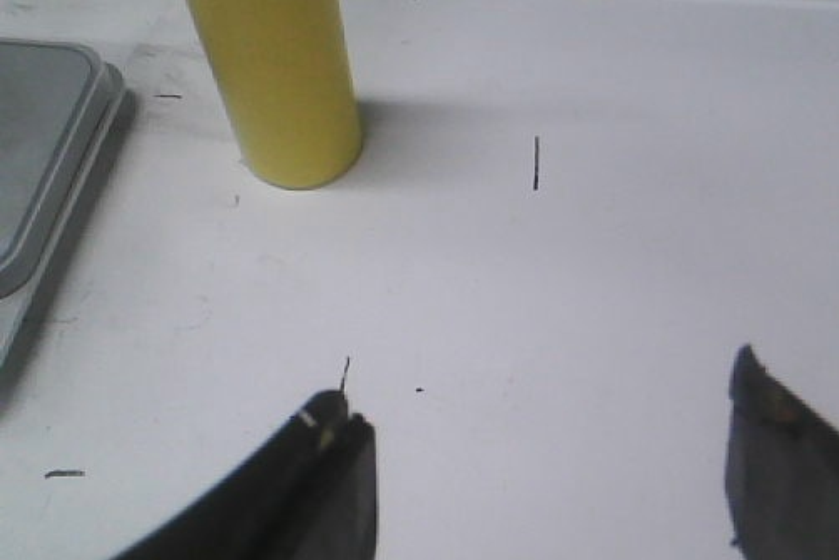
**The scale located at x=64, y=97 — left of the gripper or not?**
yes

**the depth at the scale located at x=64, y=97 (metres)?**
0.409

